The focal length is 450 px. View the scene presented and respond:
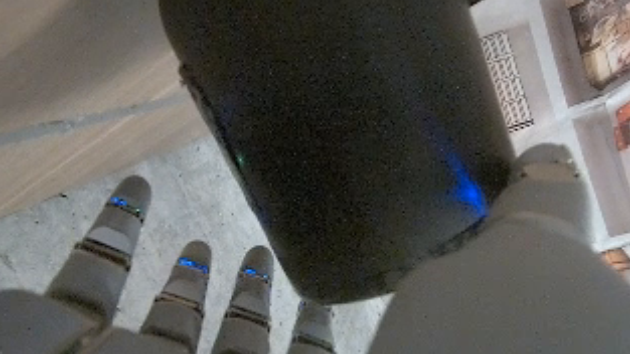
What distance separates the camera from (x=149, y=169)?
2.286ft

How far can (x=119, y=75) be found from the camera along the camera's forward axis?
0.239 metres

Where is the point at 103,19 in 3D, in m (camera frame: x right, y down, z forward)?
(-0.075, -0.050, 0.172)

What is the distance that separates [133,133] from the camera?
41.5 centimetres

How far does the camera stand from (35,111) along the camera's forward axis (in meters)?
0.221

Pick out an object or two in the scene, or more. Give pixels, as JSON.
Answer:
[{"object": "cup", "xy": [327, 71]}]

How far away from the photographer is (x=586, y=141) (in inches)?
26.42

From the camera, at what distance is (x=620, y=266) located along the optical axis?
2.275ft

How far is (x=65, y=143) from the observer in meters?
0.314

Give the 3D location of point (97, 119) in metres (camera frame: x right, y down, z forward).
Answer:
(-0.139, -0.032, 0.297)

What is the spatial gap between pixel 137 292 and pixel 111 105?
374mm

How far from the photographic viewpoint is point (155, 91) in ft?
1.027
